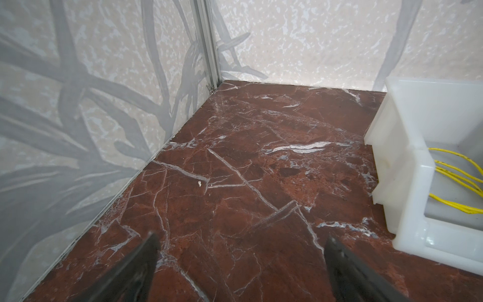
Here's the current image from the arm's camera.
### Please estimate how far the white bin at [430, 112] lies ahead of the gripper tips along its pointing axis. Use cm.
around 14.6 cm

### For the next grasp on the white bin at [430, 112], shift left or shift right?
right

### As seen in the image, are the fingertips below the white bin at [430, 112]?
yes

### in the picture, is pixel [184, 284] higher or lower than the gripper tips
lower

